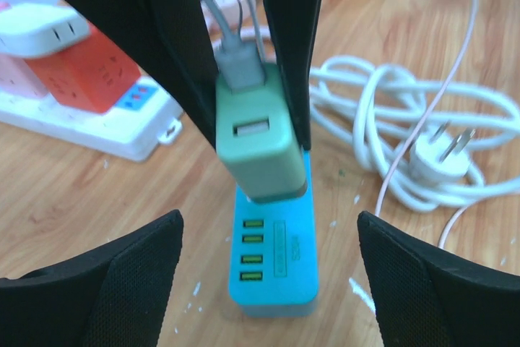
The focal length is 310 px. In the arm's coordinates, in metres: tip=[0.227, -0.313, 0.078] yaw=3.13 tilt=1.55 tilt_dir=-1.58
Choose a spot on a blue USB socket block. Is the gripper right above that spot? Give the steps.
Blue USB socket block: at (274, 260)
Spot straight below the gripper: (269, 215)
Offset right in the image: about -0.003 m
Offset up in the image: about -0.007 m
Image right, in the arm's axes = (cos(yaw), sin(yaw)) = (cos(3.13), sin(3.13)) = (-1.000, 0.012)
Image up, in the arm's axes = (-sin(yaw), cos(yaw)) = (-0.012, -1.000)
Move = offset right * image right + offset up * image up = -0.003 * (-1.000, 0.012) + (-0.007) * (-0.012, -1.000) = (0.003, 0.007) m
Target = tip + move = (0.227, -0.313) + (0.003, 0.007) = (0.230, -0.306) m
Distance to move = sqrt(0.003^2 + 0.007^2) = 0.008 m
Lined up (within 0.02 m)? 0.008 < 0.02, so yes
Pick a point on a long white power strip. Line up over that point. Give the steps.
Long white power strip: at (126, 131)
Spot straight below the gripper: (269, 215)
Offset right in the image: about -0.126 m
Offset up in the image: about 0.109 m
Image right, in the arm's axes = (cos(yaw), sin(yaw)) = (cos(3.13), sin(3.13)) = (-1.000, 0.012)
Image up, in the arm's axes = (-sin(yaw), cos(yaw)) = (-0.012, -1.000)
Move = offset right * image right + offset up * image up = -0.126 * (-1.000, 0.012) + 0.109 * (-0.012, -1.000) = (0.125, -0.111) m
Target = tip + move = (0.227, -0.313) + (0.125, -0.111) = (0.352, -0.424) m
Distance to move = sqrt(0.125^2 + (-0.111)^2) = 0.167 m
Lined up already (within 0.02 m)? 0.167 >= 0.02, so no
